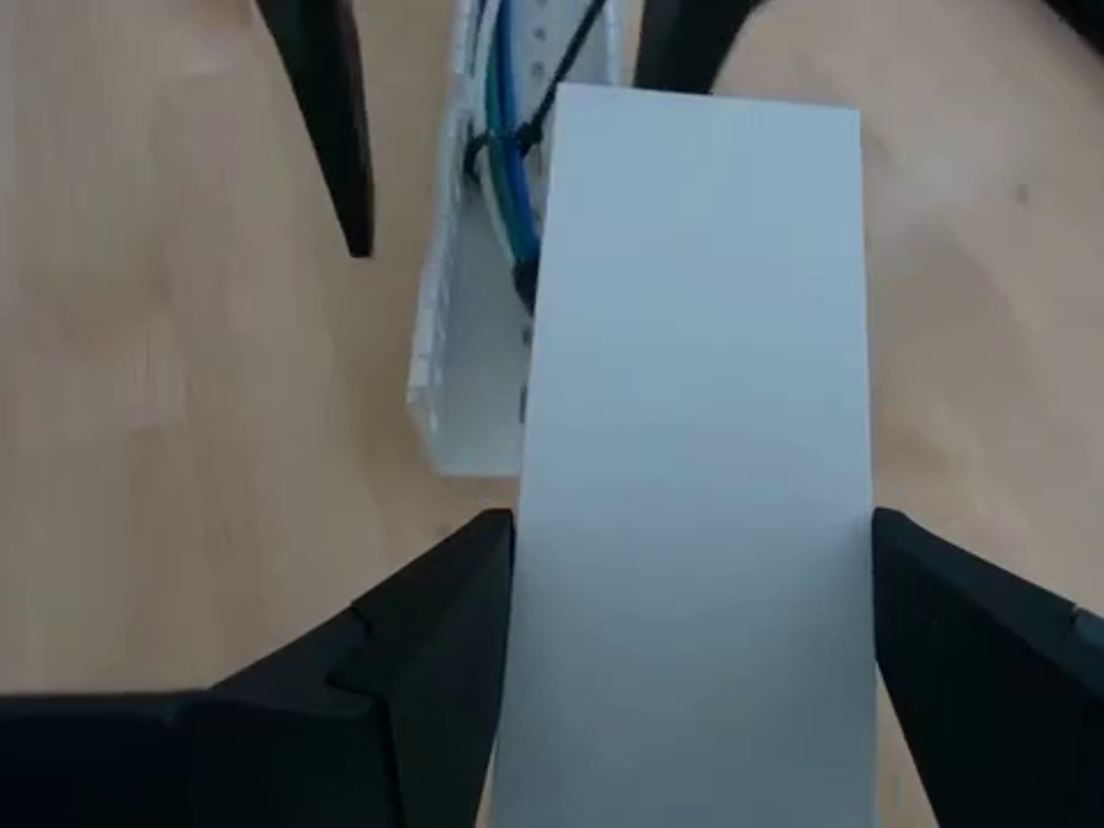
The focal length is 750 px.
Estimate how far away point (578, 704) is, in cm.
10.2
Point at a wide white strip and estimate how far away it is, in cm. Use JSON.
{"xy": [686, 711], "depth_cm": 10.3}
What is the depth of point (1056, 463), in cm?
23.4
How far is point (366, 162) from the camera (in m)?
0.175
